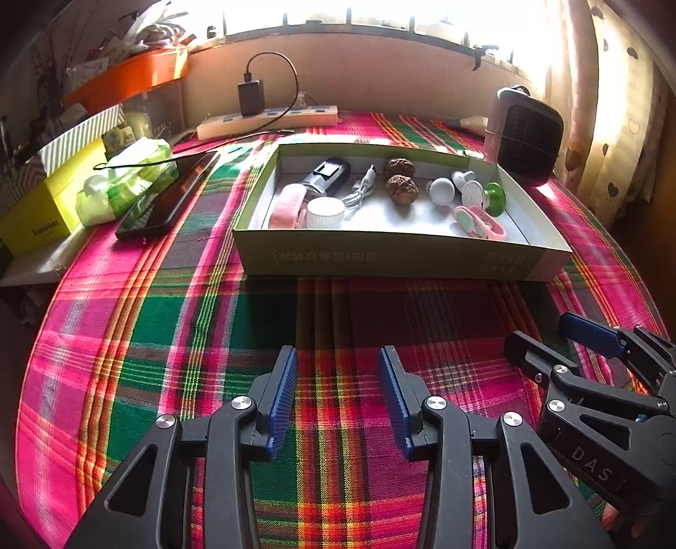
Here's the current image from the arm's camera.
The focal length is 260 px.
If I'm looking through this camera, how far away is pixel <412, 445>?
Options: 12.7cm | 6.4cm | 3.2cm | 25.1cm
6.4cm
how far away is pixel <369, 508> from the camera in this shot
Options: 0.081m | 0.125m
0.081m
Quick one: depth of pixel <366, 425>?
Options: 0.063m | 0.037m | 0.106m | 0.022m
0.106m
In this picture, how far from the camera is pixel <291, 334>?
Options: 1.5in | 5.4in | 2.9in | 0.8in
5.4in
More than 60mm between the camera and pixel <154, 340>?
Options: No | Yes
Yes
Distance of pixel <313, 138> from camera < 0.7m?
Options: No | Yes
Yes
